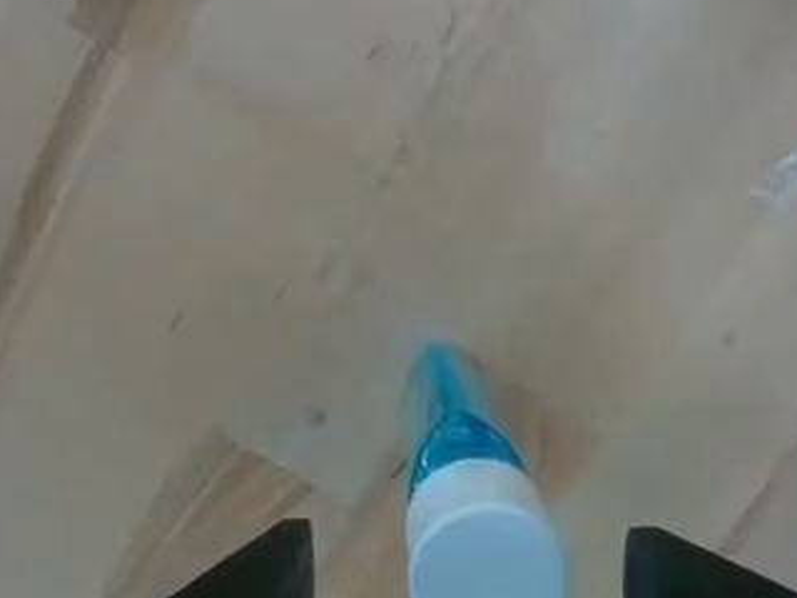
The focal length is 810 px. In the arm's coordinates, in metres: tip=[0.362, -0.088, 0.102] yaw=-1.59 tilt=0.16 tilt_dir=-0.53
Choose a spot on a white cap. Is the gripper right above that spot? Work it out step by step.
White cap: pixel (486, 569)
Spot straight below the gripper: (473, 559)
Gap right in the image ≈ 0.001 m
Gap up in the image ≈ 0.002 m
Image right, in the arm's axes = (cos(yaw), sin(yaw)) = (cos(-1.59), sin(-1.59)) = (-0.019, -1.000)
Image up, in the arm's axes = (-sin(yaw), cos(yaw)) = (1.000, -0.019)
Move = gap right · image right + gap up · image up = 0.001 · (-0.019, -1.000) + 0.002 · (1.000, -0.019) = (0.002, -0.001) m
Target = tip + move = (0.362, -0.088) + (0.002, -0.001) = (0.364, -0.089) m
Distance to move = √(0.002² + (-0.001)²) = 0.002 m
Lined up (within 0.02 m)? 0.002 < 0.02, so yes
